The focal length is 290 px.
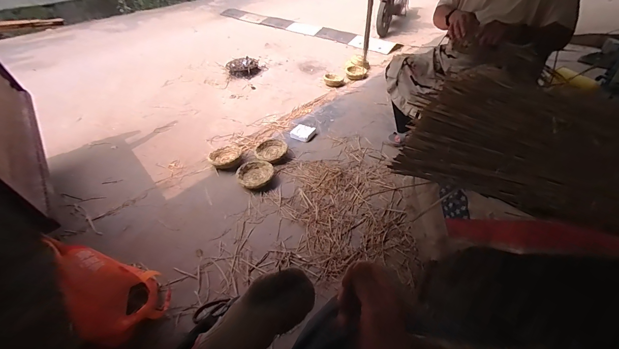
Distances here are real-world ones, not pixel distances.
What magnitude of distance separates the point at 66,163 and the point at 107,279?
1.192 meters

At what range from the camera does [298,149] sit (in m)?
1.757

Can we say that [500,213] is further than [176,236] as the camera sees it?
No

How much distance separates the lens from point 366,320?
302mm

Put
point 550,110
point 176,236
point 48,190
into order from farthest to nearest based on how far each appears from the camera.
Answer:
point 176,236 > point 48,190 > point 550,110

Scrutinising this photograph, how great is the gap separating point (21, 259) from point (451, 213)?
1.416 meters

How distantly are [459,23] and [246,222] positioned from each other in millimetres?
1268

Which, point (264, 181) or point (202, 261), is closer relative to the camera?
point (202, 261)

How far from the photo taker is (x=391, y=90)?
4.939 feet

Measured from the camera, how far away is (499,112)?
72.0 cm

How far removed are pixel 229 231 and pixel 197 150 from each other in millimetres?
828

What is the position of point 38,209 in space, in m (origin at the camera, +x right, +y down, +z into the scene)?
(-0.797, 0.104, 0.856)

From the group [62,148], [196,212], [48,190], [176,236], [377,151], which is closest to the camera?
[48,190]

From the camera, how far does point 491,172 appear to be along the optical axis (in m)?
0.612

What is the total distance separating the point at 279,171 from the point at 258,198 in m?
0.215

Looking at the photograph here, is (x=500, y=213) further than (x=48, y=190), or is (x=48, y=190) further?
(x=48, y=190)

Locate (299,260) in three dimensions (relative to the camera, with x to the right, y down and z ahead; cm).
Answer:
(-3.9, 33.8, 114.8)

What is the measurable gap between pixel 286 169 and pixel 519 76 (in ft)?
3.845

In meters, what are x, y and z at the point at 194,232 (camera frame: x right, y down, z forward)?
(-0.519, 0.261, 1.317)

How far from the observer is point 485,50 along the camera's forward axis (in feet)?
4.179

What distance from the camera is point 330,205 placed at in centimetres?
136.3

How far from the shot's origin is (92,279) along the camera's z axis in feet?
3.136

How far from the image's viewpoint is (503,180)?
1.955 feet
